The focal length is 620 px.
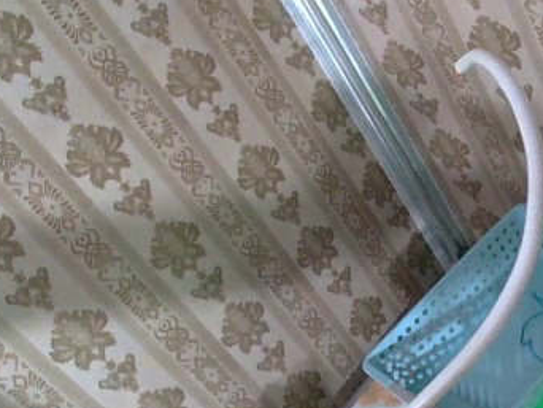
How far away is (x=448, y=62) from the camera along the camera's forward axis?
2.349ft

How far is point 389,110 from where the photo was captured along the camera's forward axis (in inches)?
33.10

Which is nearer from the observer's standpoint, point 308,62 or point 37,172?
point 37,172

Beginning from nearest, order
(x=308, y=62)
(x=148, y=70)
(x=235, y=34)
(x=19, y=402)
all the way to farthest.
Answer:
(x=19, y=402) → (x=148, y=70) → (x=235, y=34) → (x=308, y=62)

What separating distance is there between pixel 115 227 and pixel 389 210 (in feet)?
1.29

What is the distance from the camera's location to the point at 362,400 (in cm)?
76.8

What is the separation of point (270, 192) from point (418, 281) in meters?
0.29

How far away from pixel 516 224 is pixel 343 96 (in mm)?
283

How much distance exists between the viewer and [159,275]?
0.72 meters

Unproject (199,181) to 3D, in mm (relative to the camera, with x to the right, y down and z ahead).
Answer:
(-82, -25, 743)

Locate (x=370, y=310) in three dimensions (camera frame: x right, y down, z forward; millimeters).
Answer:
(144, 154, 880)

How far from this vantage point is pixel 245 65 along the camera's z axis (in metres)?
0.77

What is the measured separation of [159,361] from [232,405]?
117mm

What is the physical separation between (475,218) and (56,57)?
0.58 meters

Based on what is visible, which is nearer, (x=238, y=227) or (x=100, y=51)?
(x=100, y=51)

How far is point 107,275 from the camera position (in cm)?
69.3

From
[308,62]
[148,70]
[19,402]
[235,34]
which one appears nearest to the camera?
[19,402]

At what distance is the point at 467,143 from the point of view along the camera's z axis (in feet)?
2.57

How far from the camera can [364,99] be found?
2.729ft

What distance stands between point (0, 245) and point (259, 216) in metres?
0.29

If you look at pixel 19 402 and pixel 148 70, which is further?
pixel 148 70

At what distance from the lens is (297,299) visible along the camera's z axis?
817 mm

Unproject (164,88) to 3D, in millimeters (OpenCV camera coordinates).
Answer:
(-117, -128, 719)
